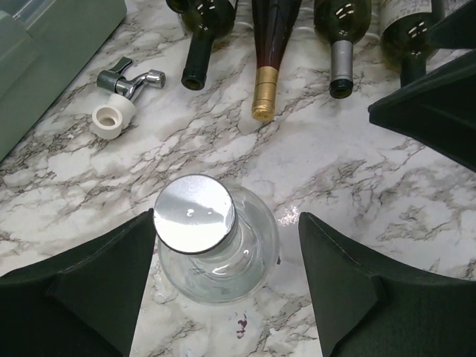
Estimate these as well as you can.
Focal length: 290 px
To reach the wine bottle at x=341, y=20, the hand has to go right.
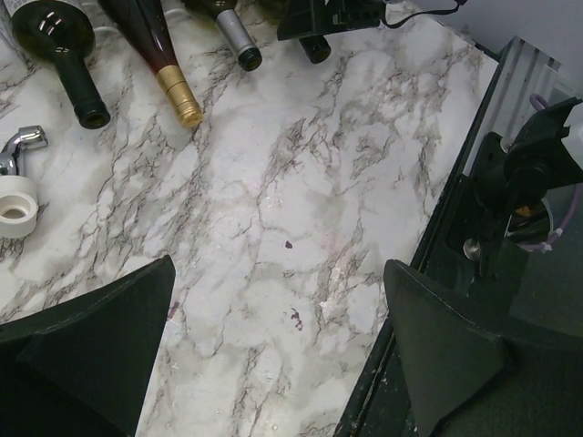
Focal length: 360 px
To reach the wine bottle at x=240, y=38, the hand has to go left.
